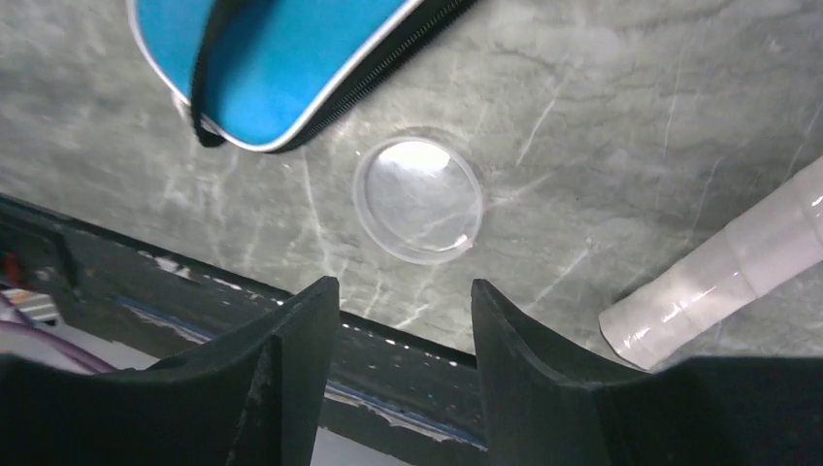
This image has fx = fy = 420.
- Suppose the lid gets towed away from the long pale-grey tube. Which side of the lid is at the back, right or left?
= right
- Of two statements, 'the long pale-grey tube is left of the centre' and 'the long pale-grey tube is right of the centre', which is true, the first or the second?
= the second
- Suppose a radar at the camera lens pinged once. Would the echo off the long pale-grey tube arrive after the echo off the lid?
= no
- If a sensor reports each object's distance from the lens in meters, which reading would be lower, the long pale-grey tube or the lid?
= the long pale-grey tube
